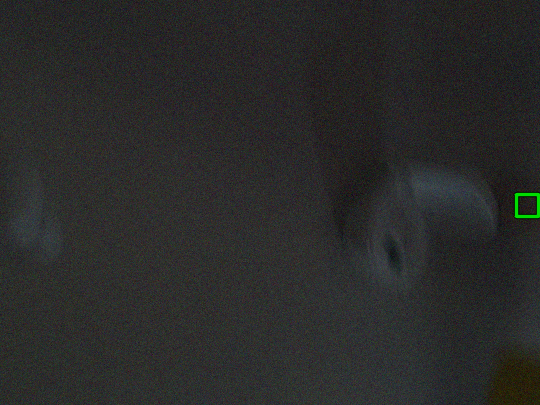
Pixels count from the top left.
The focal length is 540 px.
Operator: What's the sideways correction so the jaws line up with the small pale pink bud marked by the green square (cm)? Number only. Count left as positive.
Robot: -21.8
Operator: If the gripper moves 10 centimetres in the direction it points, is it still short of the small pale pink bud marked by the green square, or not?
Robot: Yes
